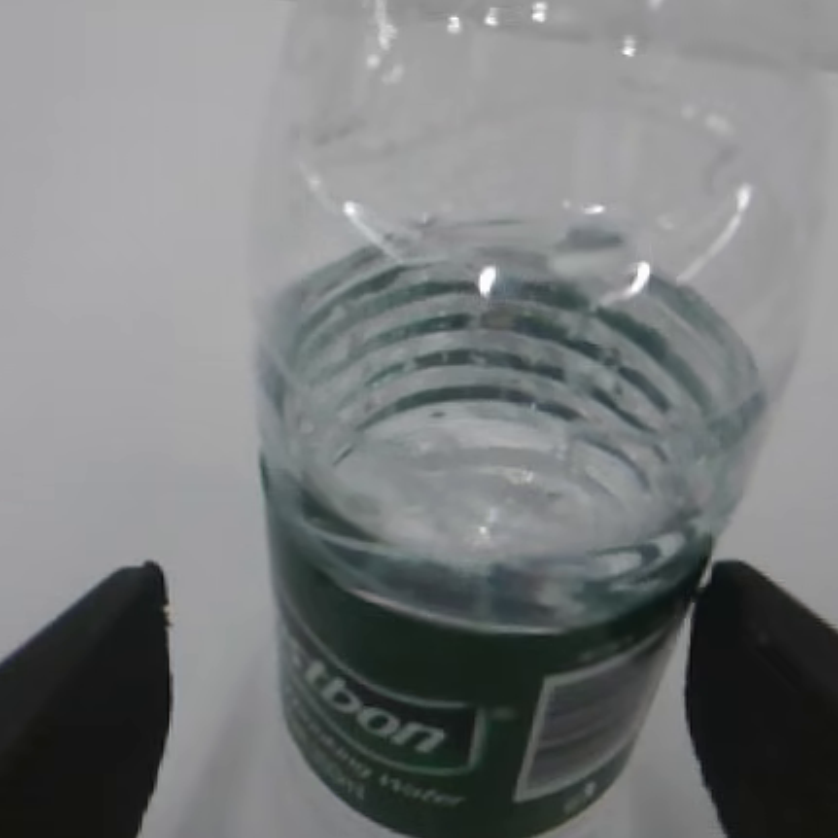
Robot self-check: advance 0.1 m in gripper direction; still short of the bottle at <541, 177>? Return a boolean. True
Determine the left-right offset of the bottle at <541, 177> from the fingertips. Right 1.8 in.
